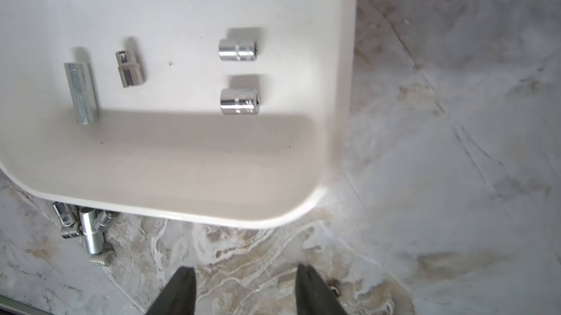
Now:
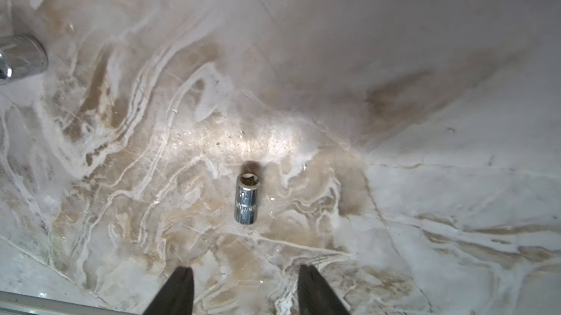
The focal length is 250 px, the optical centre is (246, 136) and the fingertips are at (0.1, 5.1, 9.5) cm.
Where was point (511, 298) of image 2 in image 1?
out of view
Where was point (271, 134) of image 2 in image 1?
[352, 265]
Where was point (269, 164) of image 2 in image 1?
[346, 283]
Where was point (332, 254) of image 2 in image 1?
out of view
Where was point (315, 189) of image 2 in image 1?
[376, 304]
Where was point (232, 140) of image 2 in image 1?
[324, 264]
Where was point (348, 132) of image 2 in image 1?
[403, 275]
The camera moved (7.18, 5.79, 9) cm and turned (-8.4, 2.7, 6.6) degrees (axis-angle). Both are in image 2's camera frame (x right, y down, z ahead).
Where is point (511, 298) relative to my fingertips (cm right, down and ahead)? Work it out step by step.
Match in image 1: out of view, so can't triangulate
Estimated depth ≈ 14.5 cm
Right of the camera ≈ 15.4 cm
Down from the camera ≈ 8.8 cm
From the fingertips = (right, down, depth) - fingertips = (15.4, 8.8, 14.5) - (0.1, 5.1, 9.5) = (15.3, 3.7, 5.0) cm
Would the fingertips close on that exact spot? no
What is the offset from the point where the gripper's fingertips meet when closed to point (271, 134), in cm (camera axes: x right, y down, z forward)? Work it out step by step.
Match in image 1: (352, 265)
Lens distortion: small, but non-square pixels can throw off triangulation
Estimated depth ≈ 12.8 cm
Right of the camera = (x - centre x) × depth / focal length = (271 - 246) × 12.8 / 250 = 1.3 cm
Down from the camera = (y - centre y) × depth / focal length = (134 - 136) × 12.8 / 250 = -0.1 cm
From the fingertips = (right, down, depth) - fingertips = (1.3, -0.1, 12.8) - (0.1, 5.1, 9.5) = (1.2, -5.2, 3.3) cm
Would the fingertips close on that exact spot? no
